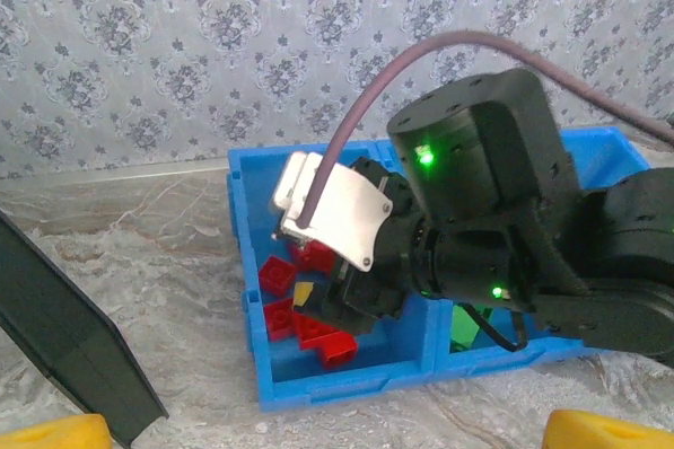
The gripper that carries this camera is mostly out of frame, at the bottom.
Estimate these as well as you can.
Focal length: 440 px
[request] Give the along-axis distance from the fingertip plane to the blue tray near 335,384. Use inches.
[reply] roughly 8.9 in
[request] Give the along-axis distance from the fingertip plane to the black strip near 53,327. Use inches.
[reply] roughly 5.5 in
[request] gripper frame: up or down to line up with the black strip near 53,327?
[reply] down
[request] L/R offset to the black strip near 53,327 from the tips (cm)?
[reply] 15.3 cm left
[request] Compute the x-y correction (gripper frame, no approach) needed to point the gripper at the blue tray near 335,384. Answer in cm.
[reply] 1.1 cm right, then 17.4 cm down
